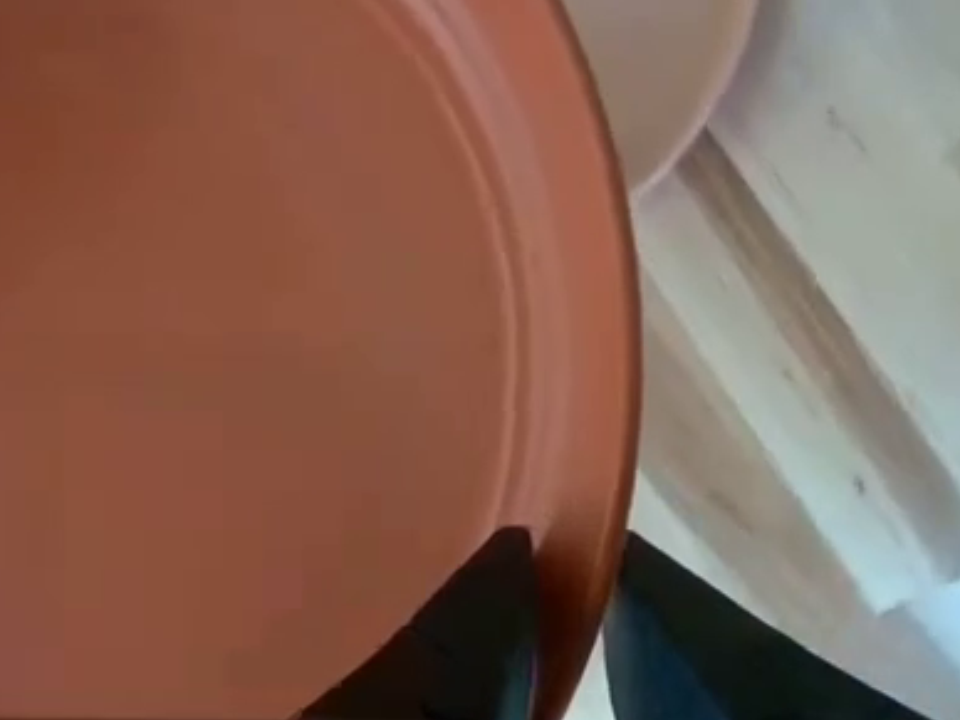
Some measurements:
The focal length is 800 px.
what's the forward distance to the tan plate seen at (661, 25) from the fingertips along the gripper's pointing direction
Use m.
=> 0.190 meters
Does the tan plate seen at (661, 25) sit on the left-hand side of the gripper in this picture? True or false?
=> false
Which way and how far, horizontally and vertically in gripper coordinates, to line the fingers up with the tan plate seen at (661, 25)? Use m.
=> 0.040 meters to the right, 0.089 meters up
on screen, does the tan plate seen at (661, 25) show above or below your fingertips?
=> above
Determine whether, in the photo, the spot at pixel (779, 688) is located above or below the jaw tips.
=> below
